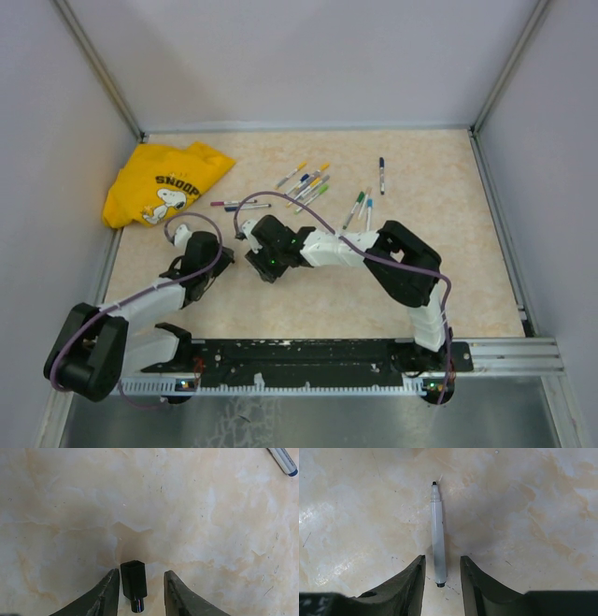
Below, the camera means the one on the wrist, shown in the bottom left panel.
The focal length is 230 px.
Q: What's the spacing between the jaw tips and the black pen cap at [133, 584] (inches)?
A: ~0.3 inches
